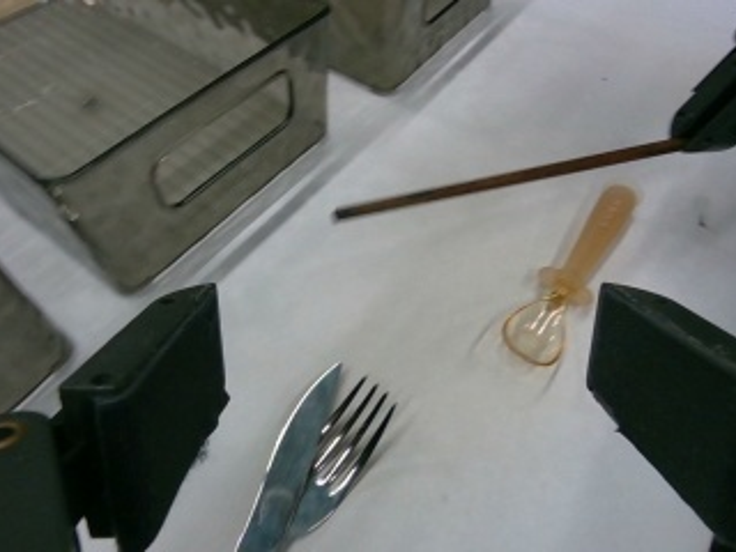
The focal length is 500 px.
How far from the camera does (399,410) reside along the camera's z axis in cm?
20.8

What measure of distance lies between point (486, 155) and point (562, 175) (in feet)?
0.147

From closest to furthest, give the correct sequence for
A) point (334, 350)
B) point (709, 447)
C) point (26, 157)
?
point (709, 447) → point (334, 350) → point (26, 157)

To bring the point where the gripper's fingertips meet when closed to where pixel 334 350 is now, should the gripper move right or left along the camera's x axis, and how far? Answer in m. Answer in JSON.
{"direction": "left", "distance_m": 0.024}

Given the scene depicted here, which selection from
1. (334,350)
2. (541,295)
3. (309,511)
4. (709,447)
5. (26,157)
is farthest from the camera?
(26,157)

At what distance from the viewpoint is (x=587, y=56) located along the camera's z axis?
1.160 ft

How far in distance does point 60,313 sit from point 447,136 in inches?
8.89

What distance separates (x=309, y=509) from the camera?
7.25 inches

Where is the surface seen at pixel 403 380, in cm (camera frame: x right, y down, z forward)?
(1.5, 4.5, 21.5)

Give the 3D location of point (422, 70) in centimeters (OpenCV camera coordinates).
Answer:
(3.7, -13.9, 33.6)

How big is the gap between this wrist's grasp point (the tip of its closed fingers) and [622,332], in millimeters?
44

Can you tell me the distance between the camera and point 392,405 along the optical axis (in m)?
0.209

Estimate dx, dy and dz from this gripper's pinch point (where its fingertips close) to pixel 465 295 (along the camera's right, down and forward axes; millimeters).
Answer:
(37, 2, 127)

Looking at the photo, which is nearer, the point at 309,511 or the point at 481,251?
the point at 309,511

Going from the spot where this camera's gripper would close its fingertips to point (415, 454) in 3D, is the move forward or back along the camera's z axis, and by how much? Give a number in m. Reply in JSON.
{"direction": "forward", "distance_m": 0.085}

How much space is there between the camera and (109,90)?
0.307m

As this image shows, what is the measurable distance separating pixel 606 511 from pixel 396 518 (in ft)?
0.264

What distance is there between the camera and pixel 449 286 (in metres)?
0.243

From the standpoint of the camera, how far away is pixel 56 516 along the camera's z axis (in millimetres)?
49

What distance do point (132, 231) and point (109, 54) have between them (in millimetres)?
192

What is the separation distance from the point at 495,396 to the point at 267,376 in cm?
9.8

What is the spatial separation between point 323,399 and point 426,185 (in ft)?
0.443

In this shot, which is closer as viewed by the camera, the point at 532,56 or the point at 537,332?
the point at 537,332

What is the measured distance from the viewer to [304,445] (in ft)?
0.637

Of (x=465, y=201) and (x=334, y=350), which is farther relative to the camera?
(x=465, y=201)

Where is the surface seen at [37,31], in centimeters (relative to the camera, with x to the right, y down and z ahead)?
(-22.6, -16.8, 33.9)

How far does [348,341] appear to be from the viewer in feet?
0.735
